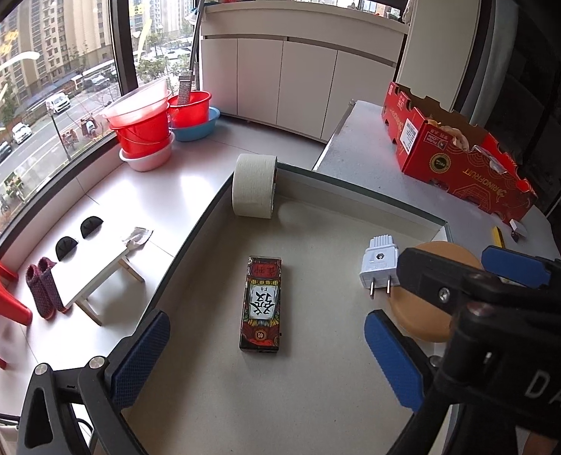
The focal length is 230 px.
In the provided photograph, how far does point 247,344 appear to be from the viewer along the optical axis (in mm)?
122

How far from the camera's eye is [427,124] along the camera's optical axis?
229 millimetres

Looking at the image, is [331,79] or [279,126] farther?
[279,126]

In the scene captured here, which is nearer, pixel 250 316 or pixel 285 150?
pixel 250 316

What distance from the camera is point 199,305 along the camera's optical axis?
145 mm

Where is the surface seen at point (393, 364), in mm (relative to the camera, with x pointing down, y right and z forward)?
(53, 46, 73)

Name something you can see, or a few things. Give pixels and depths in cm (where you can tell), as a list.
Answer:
- red patterned box (262, 304): 14.0 cm
- tan cork ring (421, 313)
- red cardboard box (458, 154)
- shallow beige tray (349, 185): 19.8 cm
- masking tape roll (254, 190): 16.4 cm
- white plug adapter (381, 264): 15.5 cm

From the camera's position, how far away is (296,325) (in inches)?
5.67

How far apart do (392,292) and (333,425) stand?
101 mm

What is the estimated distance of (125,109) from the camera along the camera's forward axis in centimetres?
76.7

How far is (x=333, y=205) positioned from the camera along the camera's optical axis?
8.42 inches

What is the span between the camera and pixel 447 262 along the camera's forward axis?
67 millimetres

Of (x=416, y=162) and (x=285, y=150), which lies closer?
(x=416, y=162)

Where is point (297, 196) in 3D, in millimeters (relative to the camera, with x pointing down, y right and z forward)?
(-29, 16, 218)

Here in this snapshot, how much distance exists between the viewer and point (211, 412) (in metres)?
0.10

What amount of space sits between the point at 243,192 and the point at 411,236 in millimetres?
167

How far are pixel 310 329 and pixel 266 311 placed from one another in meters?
0.03

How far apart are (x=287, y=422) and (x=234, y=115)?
1.59 m
